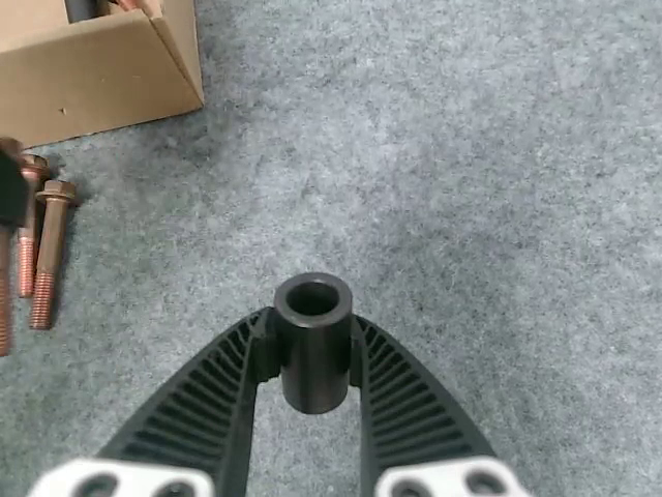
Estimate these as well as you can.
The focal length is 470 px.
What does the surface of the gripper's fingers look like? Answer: The black fingers have a row of ridges running along them.
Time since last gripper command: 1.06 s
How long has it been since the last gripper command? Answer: It has been 1.06 s since the last gripper command.
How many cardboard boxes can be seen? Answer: Just one
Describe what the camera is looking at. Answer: A gripper with two black fingers is holding a dark hollow cylinder above a mottled grey surface. Some copper-coloured bolts lie at the left, and part of a cardboard box is in the upper left corner.
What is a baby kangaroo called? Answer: A joey
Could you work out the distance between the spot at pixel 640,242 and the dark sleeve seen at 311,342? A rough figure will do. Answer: 19 cm
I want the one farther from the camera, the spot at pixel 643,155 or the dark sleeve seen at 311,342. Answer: the spot at pixel 643,155
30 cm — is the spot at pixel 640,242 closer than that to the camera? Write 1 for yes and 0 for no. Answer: 1
